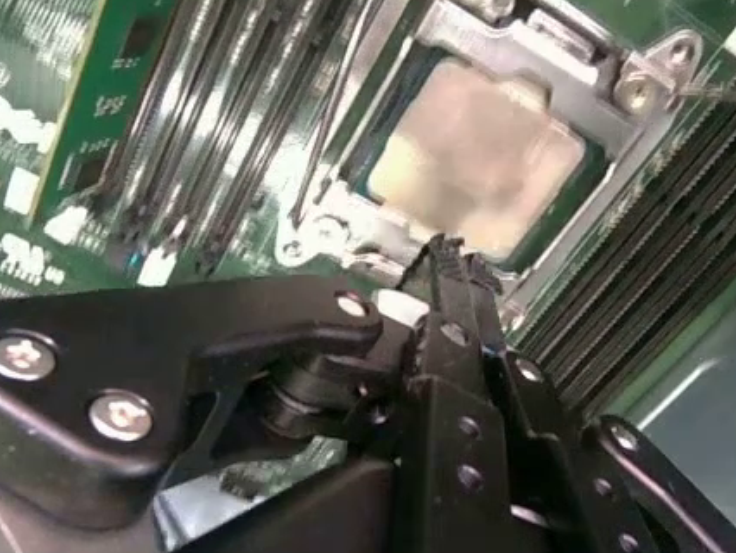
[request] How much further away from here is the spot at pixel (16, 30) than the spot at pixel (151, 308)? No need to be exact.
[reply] 3 inches
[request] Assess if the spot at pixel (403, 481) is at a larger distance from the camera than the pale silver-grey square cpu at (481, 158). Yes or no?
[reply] No
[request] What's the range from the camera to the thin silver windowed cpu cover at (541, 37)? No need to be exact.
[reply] 6 inches
